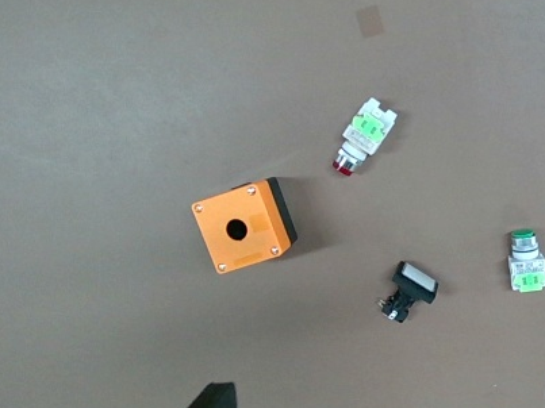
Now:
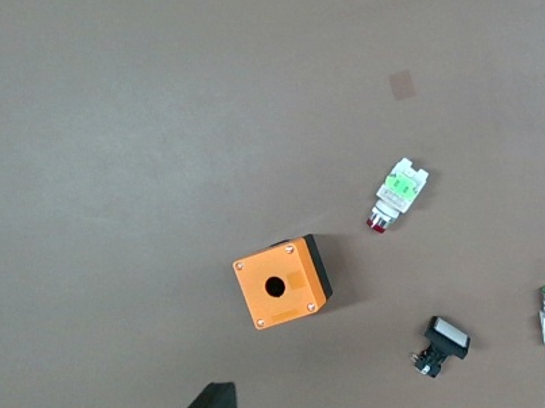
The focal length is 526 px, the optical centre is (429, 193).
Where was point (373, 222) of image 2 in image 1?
[340, 164]
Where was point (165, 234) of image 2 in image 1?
[118, 176]
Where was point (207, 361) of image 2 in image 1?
[167, 308]
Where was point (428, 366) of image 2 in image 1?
[395, 311]
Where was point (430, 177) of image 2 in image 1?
[399, 118]
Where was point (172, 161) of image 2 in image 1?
[123, 98]
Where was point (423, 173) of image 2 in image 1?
[392, 114]
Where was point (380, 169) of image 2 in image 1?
[347, 109]
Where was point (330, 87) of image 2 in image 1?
[294, 21]
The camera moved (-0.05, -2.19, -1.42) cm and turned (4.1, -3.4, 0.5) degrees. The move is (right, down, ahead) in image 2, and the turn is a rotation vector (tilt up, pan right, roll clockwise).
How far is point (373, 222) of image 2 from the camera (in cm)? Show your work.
Same point in image 1: (340, 164)
Lens distortion: small
With the camera's turn undone = (340, 164) rotated by (-4.1, 3.4, -0.5) degrees = (372, 202)
Disparity in y = 202 − 222 = -20 px
Pixels from centre = 202 − 193 = 9 px
Depth = (focal length × move down − pixels from centre × move ahead) ÷ disparity = (526 × (-2.19) − 9 × (-1.42)) ÷ (-20) = (-1151.94 − (-12.78)) ÷ (-20) = -1139.16 ÷ (-20) = 57.0 cm
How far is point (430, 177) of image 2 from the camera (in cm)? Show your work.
Same point in image 1: (399, 118)
Lens distortion: small
With the camera's turn undone = (399, 118) rotated by (-4.1, 3.4, -0.5) degrees = (430, 156)
Disparity in y = 156 − 177 = -21 px
Pixels from centre = 156 − 193 = -37 px
Depth = (focal length × move down − pixels from centre × move ahead) ÷ disparity = (526 × (-2.19) − (-37) × (-1.42)) ÷ (-21) = (-1151.94 − 52.54) ÷ (-21) = -1204.48 ÷ (-21) = 57.4 cm
